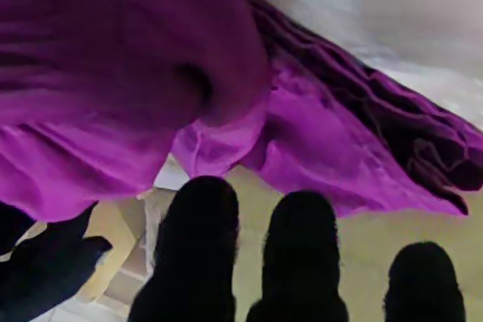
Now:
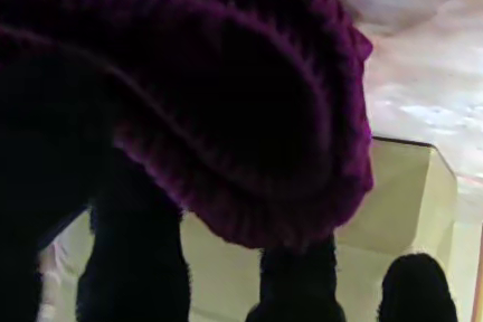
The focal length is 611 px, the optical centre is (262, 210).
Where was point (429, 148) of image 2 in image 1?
out of view
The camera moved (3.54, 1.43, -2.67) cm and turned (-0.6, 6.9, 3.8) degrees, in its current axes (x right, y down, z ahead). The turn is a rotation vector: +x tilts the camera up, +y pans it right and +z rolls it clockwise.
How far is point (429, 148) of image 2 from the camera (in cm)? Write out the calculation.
In image 1: out of view, so can't triangulate
Estimated depth ~ 30.1 cm
